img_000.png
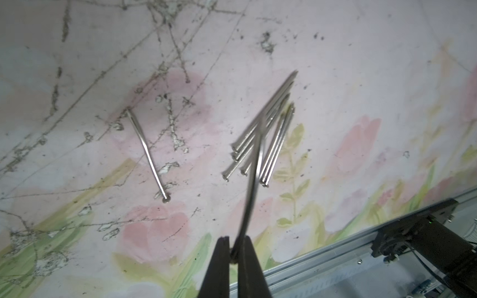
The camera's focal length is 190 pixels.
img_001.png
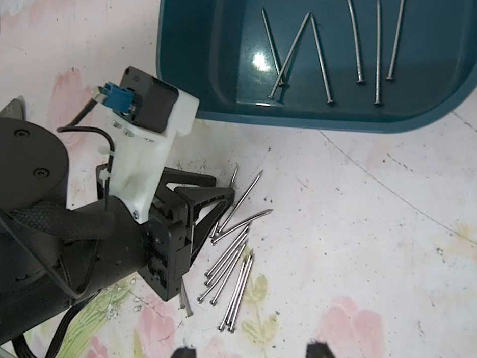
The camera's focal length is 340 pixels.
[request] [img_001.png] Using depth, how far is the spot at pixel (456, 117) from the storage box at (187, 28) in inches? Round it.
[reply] 9
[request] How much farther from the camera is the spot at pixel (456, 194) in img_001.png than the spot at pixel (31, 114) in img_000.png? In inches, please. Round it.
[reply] 5
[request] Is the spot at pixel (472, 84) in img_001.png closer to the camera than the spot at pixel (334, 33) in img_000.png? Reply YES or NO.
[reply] NO
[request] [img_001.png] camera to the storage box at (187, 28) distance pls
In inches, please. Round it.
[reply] 12
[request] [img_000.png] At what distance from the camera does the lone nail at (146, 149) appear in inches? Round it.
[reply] 5
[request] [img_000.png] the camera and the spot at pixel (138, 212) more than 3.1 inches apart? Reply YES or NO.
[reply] YES
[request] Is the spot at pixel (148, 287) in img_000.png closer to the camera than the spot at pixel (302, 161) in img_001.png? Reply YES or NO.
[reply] YES
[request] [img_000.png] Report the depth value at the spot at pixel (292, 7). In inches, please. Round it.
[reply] 5
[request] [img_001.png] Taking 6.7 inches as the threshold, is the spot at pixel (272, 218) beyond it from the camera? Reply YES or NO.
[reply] YES
